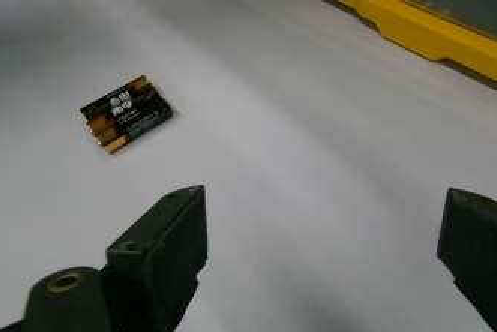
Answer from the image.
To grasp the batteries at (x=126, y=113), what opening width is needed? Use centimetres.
roughly 4.9 centimetres

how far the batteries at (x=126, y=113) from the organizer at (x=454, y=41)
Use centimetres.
~22.5 centimetres

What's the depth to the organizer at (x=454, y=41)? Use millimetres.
Maybe 220 millimetres.

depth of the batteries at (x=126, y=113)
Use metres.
0.216 metres, roughly.

